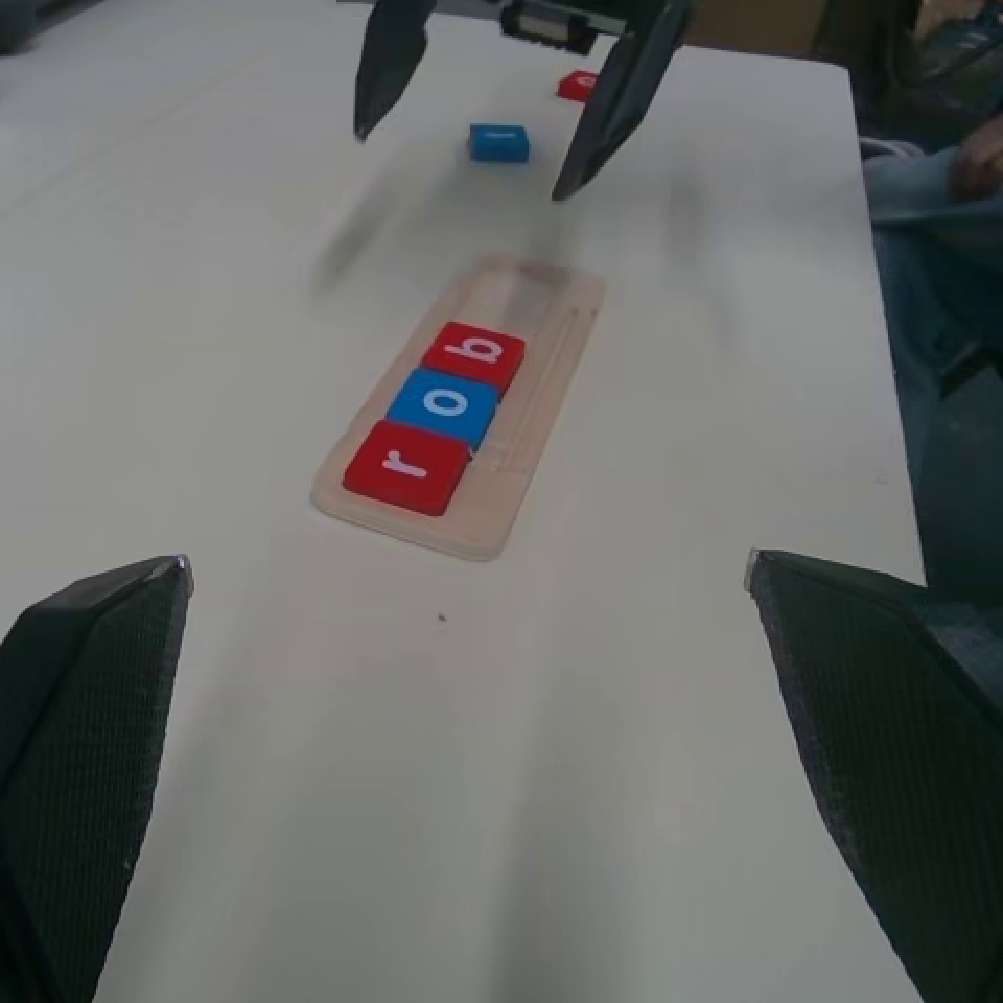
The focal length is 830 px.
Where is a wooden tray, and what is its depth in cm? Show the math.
Location: (544, 304)
Opposite edges: (390, 366), (551, 432)
Size in the image = √((551 - 390)² + (432 - 366)²) = 174 px
Physical size ≈ 6.5 cm
Depth = focal length · physical size / size in the image = 830 · 6.5 / 174 = 31.0 cm
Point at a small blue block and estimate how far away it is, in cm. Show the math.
Location: (502, 145)
Opposite edges: (471, 143), (529, 143)
Size in the image = 529 - 471 = 58 px
Physical size ≈ 3.1 cm
Depth = focal length · physical size / size in the image = 830 · 3.1 / 58 = 44.4 cm
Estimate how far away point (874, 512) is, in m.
0.269
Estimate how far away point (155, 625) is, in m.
0.092
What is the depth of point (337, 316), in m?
0.328
